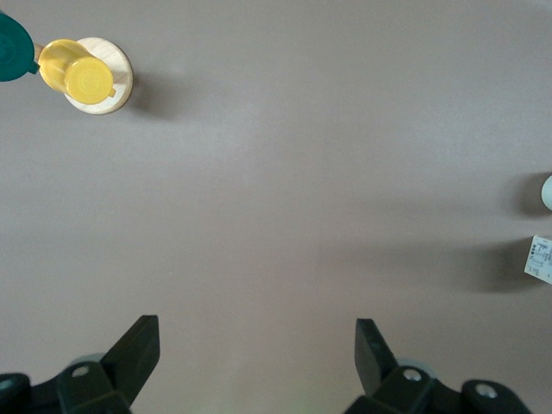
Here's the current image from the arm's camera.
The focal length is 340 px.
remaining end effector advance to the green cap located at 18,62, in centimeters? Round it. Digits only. 20
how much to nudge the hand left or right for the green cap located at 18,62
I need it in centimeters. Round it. left by 26
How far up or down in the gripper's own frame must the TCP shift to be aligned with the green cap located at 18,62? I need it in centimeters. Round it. up by 20
